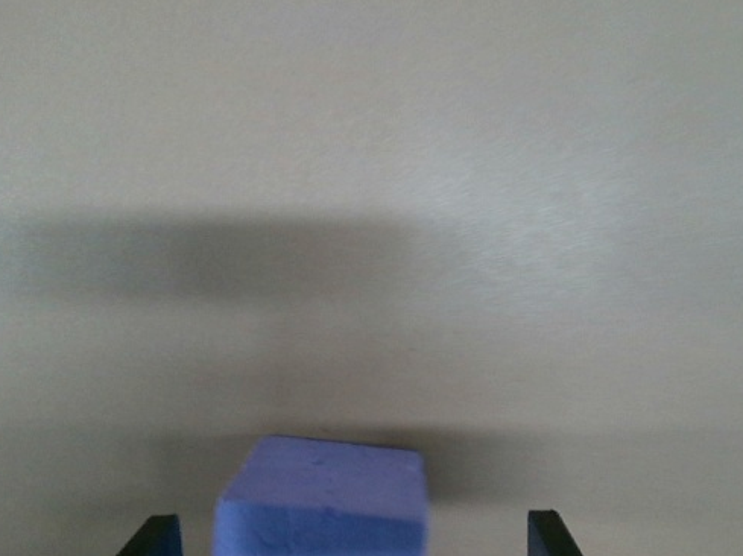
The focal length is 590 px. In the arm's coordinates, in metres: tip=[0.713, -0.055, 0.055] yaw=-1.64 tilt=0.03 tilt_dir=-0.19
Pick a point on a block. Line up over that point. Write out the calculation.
Block: pixel (319, 555)
Spot straight below the gripper: (358, 507)
Gap right in the picture ≈ -0.011 m
Gap up in the picture ≈ -0.012 m
Picture right, in the arm's axes = (cos(yaw), sin(yaw)) = (cos(-1.64), sin(-1.64)) = (-0.069, -0.998)
Picture up, in the arm's axes = (-sin(yaw), cos(yaw)) = (0.998, -0.069)
Move = gap right × picture right + gap up × picture up = -0.011 × (-0.069, -0.998) + (-0.012) × (0.998, -0.069) = (-0.011, 0.012) m
New position = tip + move = (0.713, -0.055) + (-0.011, 0.012) = (0.702, -0.043) m
Length of the move = √((-0.011)² + 0.012²) = 0.016 m
Lined up already (within 0.02 m)? 0.016 < 0.02, so yes
